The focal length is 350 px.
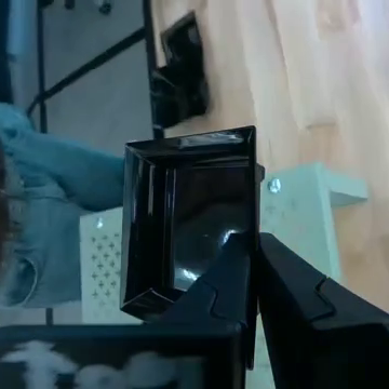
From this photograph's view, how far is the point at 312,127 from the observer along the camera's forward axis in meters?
0.361

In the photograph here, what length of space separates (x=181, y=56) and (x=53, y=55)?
2.104 meters

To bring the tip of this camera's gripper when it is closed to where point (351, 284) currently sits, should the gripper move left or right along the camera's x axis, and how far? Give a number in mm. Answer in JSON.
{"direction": "right", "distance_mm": 130}

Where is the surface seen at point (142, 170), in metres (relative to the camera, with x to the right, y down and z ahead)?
(-0.020, -0.009, 0.137)

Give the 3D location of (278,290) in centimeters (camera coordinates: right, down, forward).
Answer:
(1.9, 2.2, 7.8)

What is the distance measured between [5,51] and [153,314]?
9.504ft

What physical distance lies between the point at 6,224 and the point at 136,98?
1.263m

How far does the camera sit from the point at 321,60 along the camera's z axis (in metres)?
0.362

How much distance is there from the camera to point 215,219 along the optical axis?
13.1 cm

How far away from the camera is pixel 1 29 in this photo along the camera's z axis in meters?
2.525

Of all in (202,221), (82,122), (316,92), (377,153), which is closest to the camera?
(202,221)

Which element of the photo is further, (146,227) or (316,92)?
(316,92)

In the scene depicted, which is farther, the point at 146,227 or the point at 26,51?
the point at 26,51

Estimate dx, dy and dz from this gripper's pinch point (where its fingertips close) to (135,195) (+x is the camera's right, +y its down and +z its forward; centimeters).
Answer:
(-4.2, -1.7, 2.8)

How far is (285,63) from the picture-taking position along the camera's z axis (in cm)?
38.8

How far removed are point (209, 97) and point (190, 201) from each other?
1.105ft

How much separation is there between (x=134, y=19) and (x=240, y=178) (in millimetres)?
1941

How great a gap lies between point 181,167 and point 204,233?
0.027 m

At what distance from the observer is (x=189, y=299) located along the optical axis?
6.7 cm

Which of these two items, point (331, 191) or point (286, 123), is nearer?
point (331, 191)

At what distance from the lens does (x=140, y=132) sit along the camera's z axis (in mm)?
1701

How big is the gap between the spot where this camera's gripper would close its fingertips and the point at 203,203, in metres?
0.034

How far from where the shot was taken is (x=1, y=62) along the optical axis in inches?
98.04

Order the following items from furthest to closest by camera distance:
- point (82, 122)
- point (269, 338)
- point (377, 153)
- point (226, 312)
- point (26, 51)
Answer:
point (26, 51)
point (82, 122)
point (377, 153)
point (269, 338)
point (226, 312)

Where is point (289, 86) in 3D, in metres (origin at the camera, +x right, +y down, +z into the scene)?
(0.105, -0.119, 0.383)

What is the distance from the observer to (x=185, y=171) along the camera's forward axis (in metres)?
0.139

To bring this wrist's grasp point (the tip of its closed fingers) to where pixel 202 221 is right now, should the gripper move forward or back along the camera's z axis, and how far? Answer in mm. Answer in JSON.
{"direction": "forward", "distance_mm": 26}
